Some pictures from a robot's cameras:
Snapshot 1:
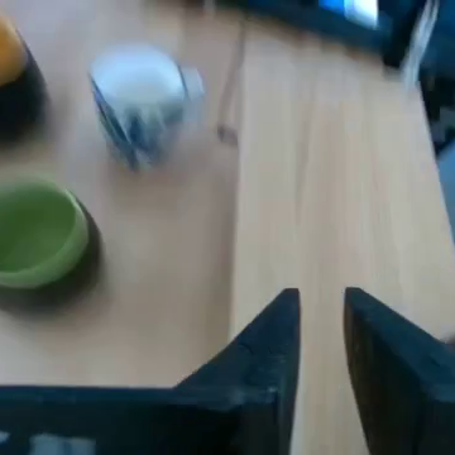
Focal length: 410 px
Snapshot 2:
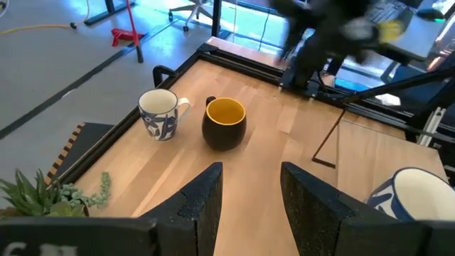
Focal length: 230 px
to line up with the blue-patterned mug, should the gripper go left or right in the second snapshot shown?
right
